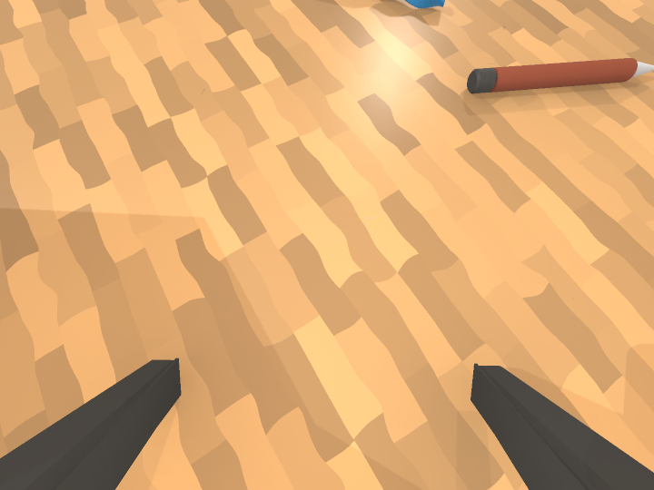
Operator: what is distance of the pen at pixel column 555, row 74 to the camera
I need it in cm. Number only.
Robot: 14
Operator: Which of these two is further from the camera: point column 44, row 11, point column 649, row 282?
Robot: point column 44, row 11
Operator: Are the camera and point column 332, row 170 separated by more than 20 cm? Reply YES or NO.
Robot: NO
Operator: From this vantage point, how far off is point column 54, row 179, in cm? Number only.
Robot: 12
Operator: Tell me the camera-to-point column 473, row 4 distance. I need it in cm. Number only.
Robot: 17
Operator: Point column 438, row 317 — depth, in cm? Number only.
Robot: 11
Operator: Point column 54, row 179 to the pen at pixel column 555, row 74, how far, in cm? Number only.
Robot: 22
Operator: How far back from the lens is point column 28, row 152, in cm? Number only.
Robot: 13
